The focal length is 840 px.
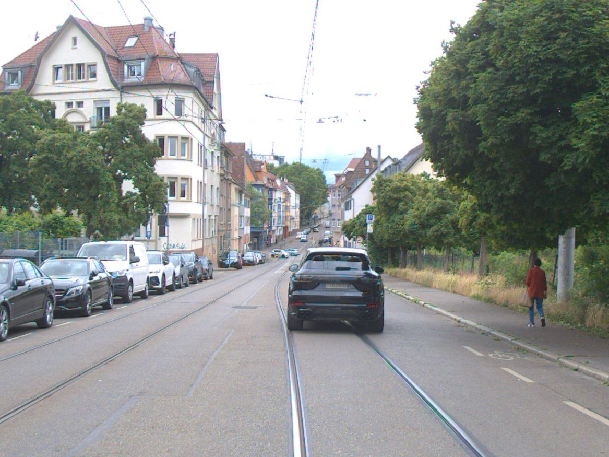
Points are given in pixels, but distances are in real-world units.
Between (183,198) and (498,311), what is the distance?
173 ft

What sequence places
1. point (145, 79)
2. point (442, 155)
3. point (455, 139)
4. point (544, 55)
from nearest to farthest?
1. point (544, 55)
2. point (455, 139)
3. point (442, 155)
4. point (145, 79)

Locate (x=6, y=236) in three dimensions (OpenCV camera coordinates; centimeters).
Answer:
(-1149, 32, 3276)

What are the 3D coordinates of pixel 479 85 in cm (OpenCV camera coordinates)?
(315, -245, 1515)

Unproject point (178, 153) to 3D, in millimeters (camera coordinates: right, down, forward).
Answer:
(-10658, -6053, 71697)

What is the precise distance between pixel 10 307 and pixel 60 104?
63692mm

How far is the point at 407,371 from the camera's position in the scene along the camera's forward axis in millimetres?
11544

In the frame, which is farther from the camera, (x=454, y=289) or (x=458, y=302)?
(x=454, y=289)

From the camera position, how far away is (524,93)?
14585mm

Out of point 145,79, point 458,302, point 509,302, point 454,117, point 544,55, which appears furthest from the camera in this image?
point 145,79

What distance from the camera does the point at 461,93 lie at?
52.1ft

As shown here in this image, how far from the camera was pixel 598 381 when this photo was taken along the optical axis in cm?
1146

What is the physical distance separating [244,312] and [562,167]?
10872 millimetres

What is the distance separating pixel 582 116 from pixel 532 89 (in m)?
1.09

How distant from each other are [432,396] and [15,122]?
54.6 m

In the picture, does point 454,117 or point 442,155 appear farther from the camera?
point 442,155

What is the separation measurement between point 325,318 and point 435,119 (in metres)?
4.71

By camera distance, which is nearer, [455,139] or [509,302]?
[455,139]

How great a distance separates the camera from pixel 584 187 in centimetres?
1559

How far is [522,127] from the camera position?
1501 cm

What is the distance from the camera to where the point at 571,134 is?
14568 mm

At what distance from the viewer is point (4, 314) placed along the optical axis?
15.1m

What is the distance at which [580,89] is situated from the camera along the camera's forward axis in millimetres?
15353
